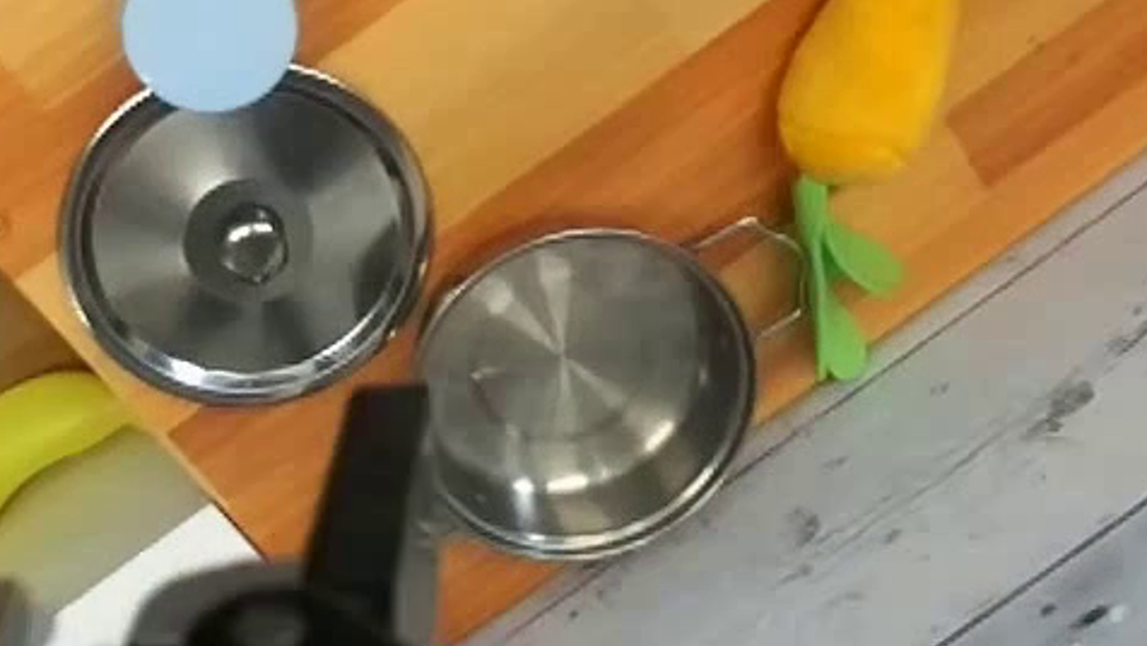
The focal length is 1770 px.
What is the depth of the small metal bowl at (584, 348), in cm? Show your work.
True size ≈ 9.3 cm
Edges: (573, 230), (608, 556)
Size in the image = √((608 - 573)² + (556 - 230)²) = 328 px
Depth = focal length · true size / size in the image = 1770 · 9.3 / 328 = 50.2 cm
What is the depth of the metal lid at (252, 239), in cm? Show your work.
True size ≈ 9.8 cm
Edges: (62, 272), (428, 210)
Size in the image = √((428 - 62)² + (272 - 210)²) = 371 px
Depth = focal length · true size / size in the image = 1770 · 9.8 / 371 = 46.8 cm
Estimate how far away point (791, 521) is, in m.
0.485
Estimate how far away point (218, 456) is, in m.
0.498
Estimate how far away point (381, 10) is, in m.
0.465
